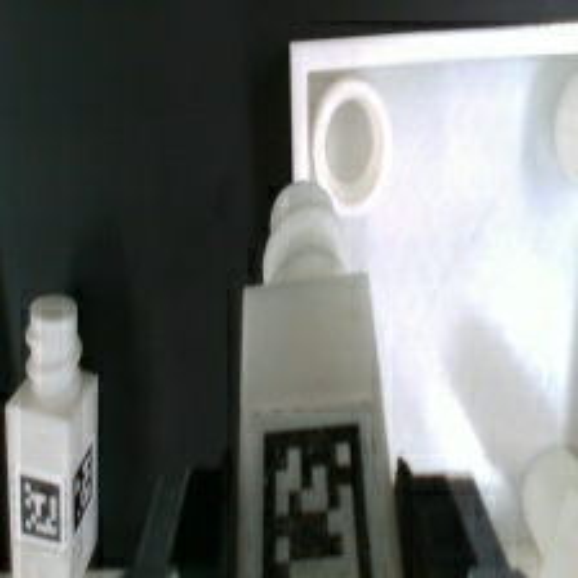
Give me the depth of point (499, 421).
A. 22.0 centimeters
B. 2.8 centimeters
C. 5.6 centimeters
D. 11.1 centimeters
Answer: A
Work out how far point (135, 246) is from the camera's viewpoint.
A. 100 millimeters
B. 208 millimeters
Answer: B
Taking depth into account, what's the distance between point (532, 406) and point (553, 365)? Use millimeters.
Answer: 16 millimeters
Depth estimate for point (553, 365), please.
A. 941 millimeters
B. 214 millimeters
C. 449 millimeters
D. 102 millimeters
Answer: B
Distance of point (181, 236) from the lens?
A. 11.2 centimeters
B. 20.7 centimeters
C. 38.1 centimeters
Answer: B
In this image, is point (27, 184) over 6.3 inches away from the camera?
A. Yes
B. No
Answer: A
